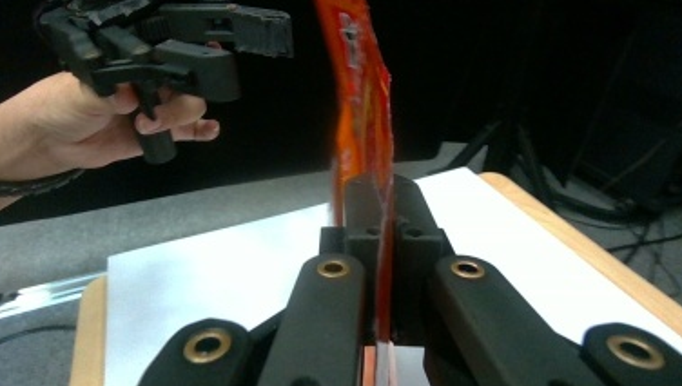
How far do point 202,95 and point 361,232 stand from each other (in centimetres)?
14.8

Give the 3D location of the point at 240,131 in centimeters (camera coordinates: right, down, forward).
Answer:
(-30.3, -18.6, 118.3)

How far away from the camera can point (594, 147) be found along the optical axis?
134.5 cm

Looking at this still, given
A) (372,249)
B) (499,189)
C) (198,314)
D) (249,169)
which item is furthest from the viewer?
(249,169)

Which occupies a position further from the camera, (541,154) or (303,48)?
(541,154)

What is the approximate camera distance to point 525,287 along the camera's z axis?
1.375 feet

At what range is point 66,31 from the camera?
0.672 ft

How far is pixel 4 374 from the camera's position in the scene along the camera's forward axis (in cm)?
99.2

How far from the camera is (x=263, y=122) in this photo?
3.890 ft

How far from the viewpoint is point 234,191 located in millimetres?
1638

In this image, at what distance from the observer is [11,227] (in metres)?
1.439

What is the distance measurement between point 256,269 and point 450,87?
3.836ft

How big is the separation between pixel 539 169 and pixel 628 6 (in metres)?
0.577

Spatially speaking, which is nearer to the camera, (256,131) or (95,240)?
(256,131)

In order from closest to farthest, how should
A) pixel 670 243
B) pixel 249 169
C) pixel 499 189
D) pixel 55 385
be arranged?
pixel 499 189
pixel 55 385
pixel 249 169
pixel 670 243

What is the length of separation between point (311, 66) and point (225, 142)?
0.344 metres

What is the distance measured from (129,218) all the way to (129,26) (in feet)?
4.737

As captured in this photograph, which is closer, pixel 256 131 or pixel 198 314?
pixel 198 314

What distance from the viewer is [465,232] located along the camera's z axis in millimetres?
488

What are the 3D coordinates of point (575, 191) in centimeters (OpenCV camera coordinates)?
(93.8, -0.8, 157.4)

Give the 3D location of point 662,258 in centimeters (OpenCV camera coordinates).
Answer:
(108.1, 21.9, 132.4)

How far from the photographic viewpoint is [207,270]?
1.421 feet

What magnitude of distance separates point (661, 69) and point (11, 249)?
215.6 cm
